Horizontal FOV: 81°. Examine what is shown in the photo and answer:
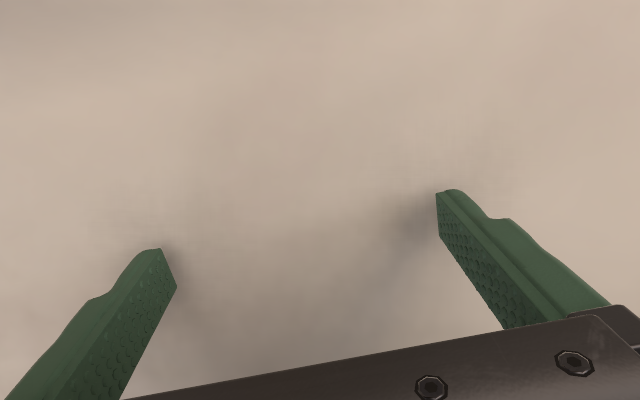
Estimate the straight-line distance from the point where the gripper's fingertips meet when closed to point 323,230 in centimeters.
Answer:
1.7

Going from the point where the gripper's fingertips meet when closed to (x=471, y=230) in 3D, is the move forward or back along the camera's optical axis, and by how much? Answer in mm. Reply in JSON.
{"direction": "back", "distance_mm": 36}

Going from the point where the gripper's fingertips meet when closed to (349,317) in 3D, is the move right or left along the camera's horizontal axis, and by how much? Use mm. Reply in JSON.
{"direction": "right", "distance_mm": 22}

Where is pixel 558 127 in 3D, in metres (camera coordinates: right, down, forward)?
(0.097, -0.030, 0.152)

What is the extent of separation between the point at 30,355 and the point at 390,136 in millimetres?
205

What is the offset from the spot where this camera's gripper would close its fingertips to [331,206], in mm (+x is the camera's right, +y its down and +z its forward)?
(13, -14, 10)

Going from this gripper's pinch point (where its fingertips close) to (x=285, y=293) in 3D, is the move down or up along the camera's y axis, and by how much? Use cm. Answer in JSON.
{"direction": "down", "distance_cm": 2.8}

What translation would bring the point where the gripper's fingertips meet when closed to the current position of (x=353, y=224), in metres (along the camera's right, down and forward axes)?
(0.022, -0.006, 0.014)

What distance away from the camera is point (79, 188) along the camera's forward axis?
154 millimetres

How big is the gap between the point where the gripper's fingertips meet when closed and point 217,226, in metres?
0.039

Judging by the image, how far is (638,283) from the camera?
0.184m

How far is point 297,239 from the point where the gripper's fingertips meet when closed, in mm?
16

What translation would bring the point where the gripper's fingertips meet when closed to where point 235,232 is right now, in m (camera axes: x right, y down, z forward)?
(-0.030, -0.002, 0.013)

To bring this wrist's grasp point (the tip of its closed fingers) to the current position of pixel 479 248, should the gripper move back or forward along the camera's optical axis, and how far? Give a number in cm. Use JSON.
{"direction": "back", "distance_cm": 4.2}

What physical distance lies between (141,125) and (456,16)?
12.5 centimetres

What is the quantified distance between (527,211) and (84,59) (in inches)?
7.44

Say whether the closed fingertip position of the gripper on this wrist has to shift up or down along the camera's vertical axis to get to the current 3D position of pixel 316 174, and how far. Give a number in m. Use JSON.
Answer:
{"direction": "up", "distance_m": 0.027}

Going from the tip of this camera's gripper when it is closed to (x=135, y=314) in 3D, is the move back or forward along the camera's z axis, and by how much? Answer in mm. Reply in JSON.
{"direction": "back", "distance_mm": 28}

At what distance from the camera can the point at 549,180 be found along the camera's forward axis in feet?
0.528

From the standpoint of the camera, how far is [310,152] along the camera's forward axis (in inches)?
5.97
